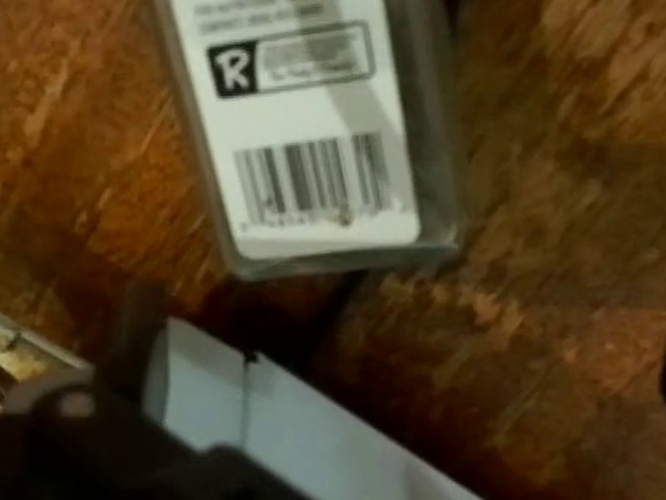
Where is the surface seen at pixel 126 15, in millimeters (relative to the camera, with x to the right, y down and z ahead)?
(-41, -47, 182)

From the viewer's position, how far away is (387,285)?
0.214 m

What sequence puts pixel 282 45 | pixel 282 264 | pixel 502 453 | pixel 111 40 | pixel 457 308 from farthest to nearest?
1. pixel 502 453
2. pixel 457 308
3. pixel 111 40
4. pixel 282 264
5. pixel 282 45

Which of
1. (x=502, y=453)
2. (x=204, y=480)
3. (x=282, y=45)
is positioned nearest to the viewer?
(x=204, y=480)

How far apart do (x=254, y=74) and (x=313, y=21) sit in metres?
0.012

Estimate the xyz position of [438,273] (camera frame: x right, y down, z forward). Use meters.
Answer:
(0.023, 0.005, 0.212)

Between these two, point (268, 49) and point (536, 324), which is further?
point (536, 324)

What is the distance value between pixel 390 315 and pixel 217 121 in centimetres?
8.8

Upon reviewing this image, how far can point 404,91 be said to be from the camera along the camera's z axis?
0.139m

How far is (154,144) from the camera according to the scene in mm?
196

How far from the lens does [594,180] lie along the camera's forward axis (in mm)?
200

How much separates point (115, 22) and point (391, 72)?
2.81 inches

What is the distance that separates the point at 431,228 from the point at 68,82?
0.086 metres

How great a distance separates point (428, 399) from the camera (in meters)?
0.231

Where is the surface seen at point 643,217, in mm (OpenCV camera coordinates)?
(65, -7, 204)

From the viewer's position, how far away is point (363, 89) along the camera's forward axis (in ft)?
0.456

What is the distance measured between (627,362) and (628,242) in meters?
0.033

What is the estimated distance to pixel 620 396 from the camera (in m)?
0.229

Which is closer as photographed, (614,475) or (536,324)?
(536,324)

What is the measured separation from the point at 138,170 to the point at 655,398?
13.2 cm

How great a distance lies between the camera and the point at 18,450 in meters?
0.111

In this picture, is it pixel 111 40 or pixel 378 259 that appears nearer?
pixel 378 259

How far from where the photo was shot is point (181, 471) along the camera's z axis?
95mm
